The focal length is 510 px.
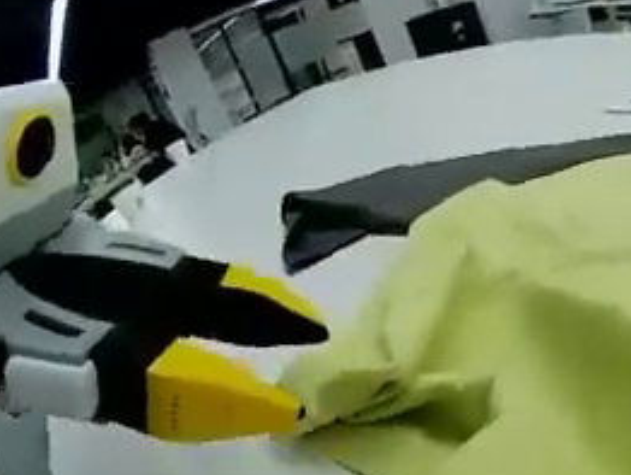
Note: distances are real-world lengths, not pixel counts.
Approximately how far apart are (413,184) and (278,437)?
0.873ft

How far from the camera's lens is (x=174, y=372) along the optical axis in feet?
0.49

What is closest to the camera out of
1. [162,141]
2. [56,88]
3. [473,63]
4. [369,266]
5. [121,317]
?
[56,88]

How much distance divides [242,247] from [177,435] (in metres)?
0.36

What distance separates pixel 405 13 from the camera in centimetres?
286.8

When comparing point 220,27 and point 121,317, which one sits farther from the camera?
point 220,27

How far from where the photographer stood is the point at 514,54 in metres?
0.96

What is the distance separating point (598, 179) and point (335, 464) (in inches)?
9.93

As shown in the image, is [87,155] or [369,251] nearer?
[369,251]

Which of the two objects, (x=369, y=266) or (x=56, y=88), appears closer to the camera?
(x=56, y=88)

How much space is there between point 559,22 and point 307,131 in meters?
2.23

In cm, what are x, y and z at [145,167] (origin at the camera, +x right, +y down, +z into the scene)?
(-178.0, -81.5, 514.1)

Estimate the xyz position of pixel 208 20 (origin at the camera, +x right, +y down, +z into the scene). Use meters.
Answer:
(-1.434, -2.775, 5.918)

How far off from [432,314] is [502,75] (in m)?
0.69

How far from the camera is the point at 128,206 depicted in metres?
1.01

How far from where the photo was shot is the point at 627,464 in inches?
4.41

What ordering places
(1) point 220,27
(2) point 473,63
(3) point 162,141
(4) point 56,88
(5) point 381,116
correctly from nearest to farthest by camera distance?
(4) point 56,88 < (5) point 381,116 < (2) point 473,63 < (3) point 162,141 < (1) point 220,27

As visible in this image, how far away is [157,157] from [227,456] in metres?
5.25

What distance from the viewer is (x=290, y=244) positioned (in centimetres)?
42.2

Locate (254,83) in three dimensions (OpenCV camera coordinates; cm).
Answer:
(-82.7, -196.3, 619.9)

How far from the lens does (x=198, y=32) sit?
19.514 feet

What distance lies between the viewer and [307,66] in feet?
20.02

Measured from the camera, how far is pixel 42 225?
0.19m
